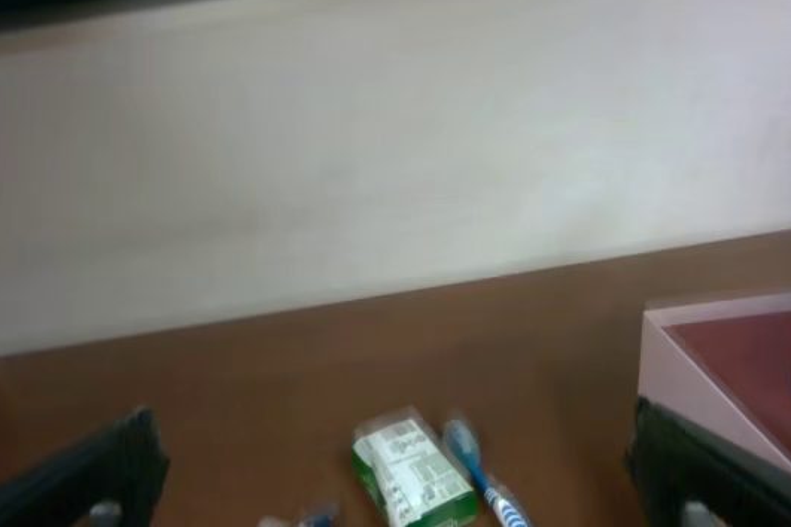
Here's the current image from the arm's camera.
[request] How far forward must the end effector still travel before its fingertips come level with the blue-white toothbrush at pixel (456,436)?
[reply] 19.6 cm
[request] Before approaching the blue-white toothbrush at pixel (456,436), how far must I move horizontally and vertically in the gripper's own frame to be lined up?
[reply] 4.2 cm right, then 20.6 cm down
